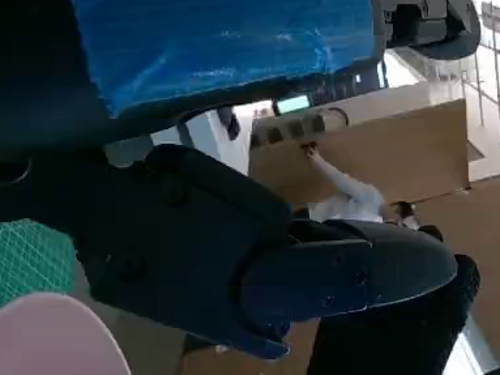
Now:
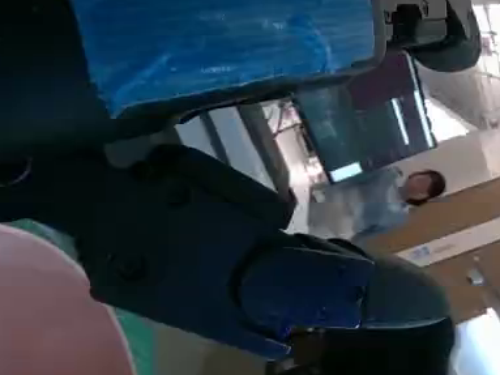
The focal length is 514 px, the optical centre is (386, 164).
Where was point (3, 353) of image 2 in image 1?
out of view
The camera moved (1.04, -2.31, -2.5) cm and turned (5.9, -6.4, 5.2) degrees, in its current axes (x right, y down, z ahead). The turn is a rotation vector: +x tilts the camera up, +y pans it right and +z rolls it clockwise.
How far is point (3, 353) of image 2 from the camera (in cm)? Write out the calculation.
Match in image 1: out of view, so can't triangulate
Estimated depth: about 30.7 cm
